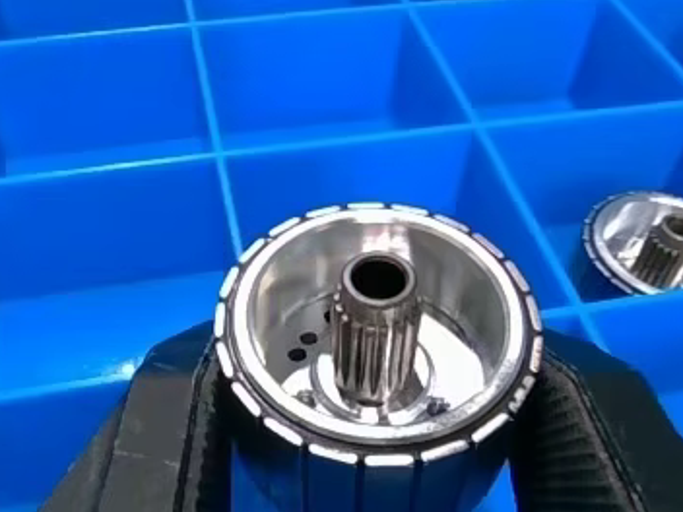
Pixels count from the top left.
> Please estimate how far the spot at (513, 204) lies from the spot at (154, 68). [cm] Return JSON.
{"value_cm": 9.3}
> How far is the spot at (513, 204) from me, looking through this camera (cm)? Return JSON.
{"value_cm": 15.6}
> For the spot at (264, 276) and the spot at (652, 239), whose distance to the camera is larger? Return JSON.
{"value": "spot at (652, 239)"}
> quick q: the spot at (49, 439) under 26 cm from the cam? Return JSON.
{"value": true}
> Depth estimate for the spot at (35, 280), please. [cm] Return JSON.
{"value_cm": 16.0}
